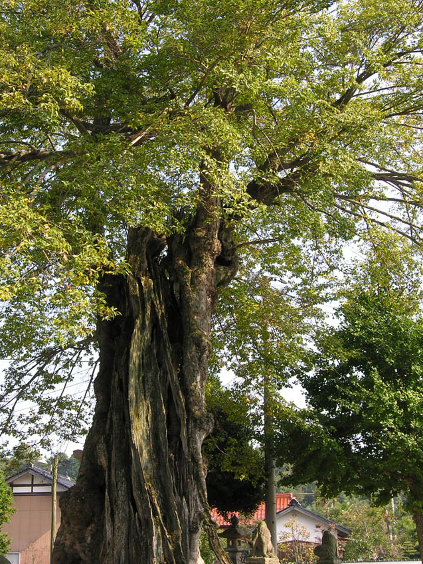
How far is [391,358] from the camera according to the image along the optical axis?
17941 mm

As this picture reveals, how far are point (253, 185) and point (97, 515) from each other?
21.1 ft

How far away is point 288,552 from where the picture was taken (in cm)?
2925

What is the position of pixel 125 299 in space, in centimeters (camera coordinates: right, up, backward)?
(-153, -31, -1171)

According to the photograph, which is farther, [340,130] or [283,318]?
[283,318]

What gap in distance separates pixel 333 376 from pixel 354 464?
94.1 inches

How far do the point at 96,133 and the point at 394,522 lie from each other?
36.8 m

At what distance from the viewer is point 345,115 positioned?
10.3 m

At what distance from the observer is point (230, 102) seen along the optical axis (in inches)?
437

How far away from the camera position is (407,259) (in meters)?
13.3

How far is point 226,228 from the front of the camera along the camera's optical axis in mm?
12345

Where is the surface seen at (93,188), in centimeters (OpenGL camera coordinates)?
(-160, 128, -882)

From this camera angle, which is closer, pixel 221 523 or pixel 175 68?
pixel 175 68

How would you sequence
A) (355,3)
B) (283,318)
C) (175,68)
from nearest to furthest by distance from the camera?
(175,68)
(355,3)
(283,318)

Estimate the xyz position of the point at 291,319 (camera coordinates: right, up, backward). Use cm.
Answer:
(180, -83, -1486)

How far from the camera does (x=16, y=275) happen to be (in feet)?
25.4

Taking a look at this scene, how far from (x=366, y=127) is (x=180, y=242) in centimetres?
381

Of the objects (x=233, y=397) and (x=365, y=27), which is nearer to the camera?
(x=365, y=27)

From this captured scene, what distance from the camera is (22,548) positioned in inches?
1327

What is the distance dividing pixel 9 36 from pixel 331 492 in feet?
47.2

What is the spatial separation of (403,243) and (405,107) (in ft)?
9.04

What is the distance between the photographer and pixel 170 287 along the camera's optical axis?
38.6ft

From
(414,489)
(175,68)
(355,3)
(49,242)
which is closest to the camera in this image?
(49,242)
